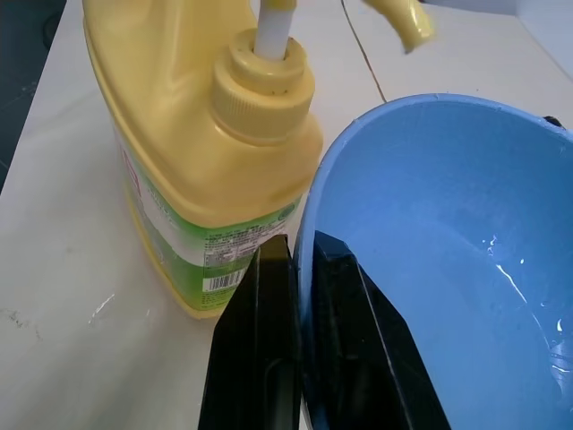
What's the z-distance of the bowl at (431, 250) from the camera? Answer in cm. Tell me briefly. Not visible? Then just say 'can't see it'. The depth is 14.1 cm.
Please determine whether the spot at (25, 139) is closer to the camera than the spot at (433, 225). No
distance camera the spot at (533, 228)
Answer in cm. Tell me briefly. The camera is 14.1 cm from the spot at (533, 228).
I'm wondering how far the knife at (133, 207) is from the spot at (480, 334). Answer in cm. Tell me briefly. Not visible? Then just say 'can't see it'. can't see it
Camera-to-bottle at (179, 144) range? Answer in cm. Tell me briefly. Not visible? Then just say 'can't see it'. Maybe 13.0 cm.
